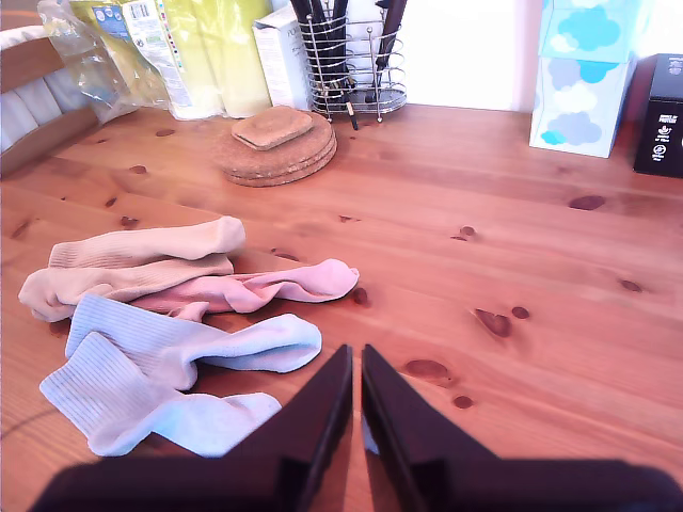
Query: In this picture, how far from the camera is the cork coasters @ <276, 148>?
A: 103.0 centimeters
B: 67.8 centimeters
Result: B
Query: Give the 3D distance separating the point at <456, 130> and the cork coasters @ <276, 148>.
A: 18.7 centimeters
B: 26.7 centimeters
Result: B
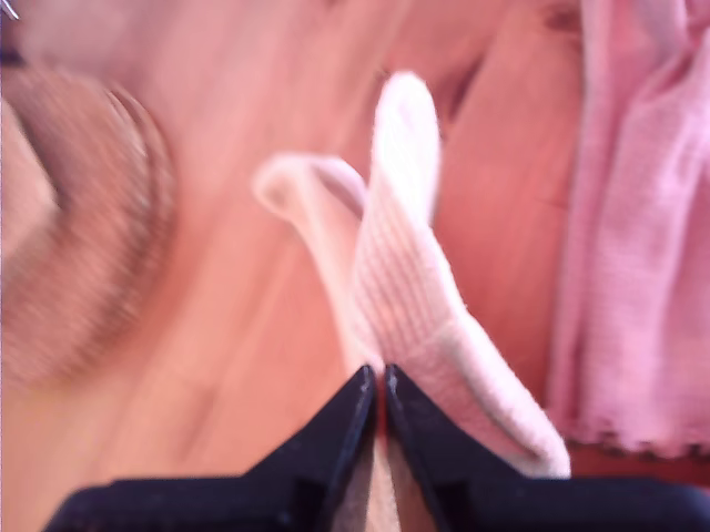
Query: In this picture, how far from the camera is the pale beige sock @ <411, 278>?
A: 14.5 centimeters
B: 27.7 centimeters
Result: A
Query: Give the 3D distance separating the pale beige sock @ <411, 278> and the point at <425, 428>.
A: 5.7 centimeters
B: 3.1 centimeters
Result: A
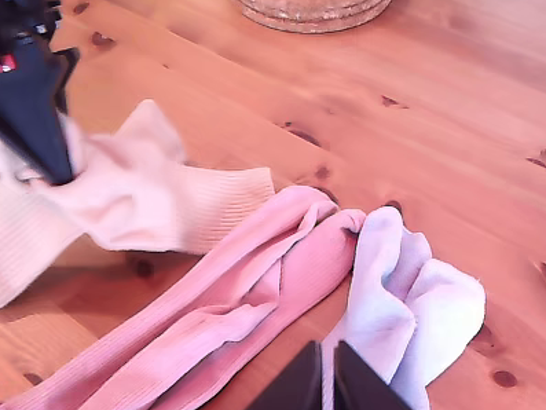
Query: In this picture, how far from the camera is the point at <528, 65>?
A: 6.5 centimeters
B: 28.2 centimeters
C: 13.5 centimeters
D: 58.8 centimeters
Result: D
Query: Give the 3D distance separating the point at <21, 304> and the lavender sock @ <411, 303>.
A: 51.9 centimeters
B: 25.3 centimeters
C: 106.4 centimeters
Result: B
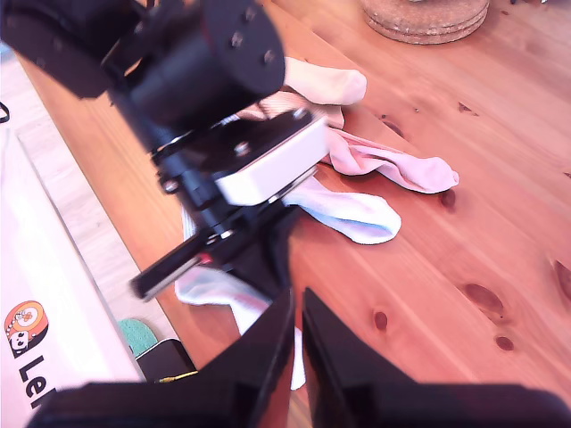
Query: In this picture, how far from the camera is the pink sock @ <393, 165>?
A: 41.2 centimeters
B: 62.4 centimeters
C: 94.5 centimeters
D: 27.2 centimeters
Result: A
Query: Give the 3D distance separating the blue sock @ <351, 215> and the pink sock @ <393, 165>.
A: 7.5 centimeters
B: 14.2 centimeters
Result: A
